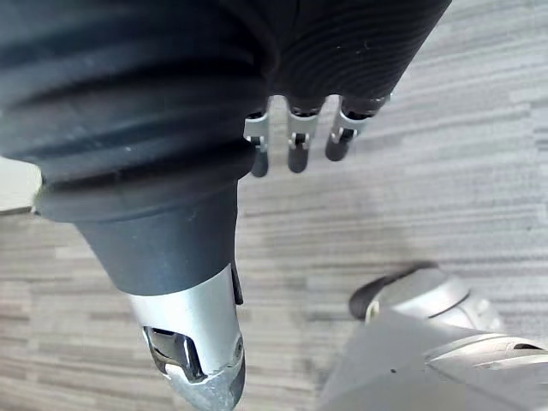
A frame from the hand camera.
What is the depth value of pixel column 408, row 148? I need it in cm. The camera is 54.9 cm from pixel column 408, row 148.
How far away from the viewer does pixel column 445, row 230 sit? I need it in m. Estimated at 0.504 m.
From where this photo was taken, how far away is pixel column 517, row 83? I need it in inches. 19.4 in or so.
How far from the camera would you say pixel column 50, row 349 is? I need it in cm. The depth is 82.0 cm.
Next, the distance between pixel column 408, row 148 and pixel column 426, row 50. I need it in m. Approximately 0.223 m.
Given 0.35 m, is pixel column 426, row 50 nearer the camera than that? No.
